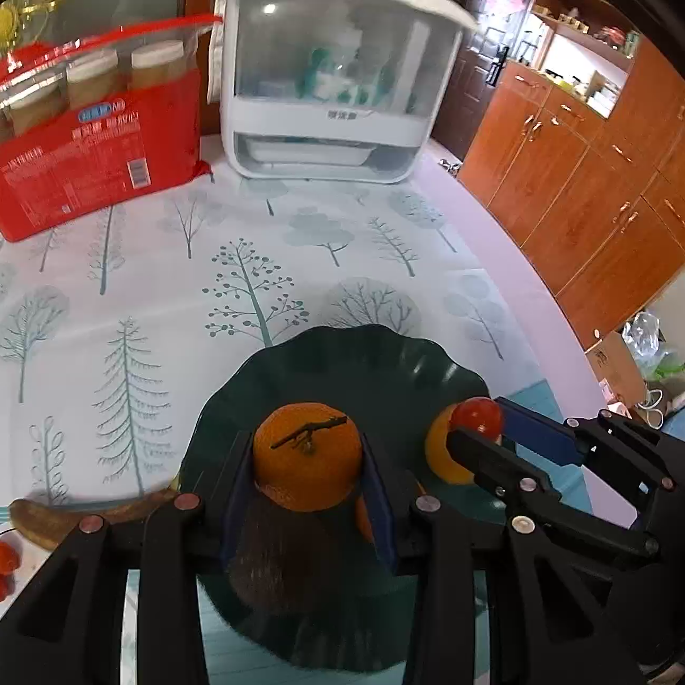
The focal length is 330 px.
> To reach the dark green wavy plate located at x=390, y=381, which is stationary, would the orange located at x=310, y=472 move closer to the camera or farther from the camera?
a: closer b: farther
b: farther
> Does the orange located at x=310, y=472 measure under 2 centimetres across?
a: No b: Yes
a: No
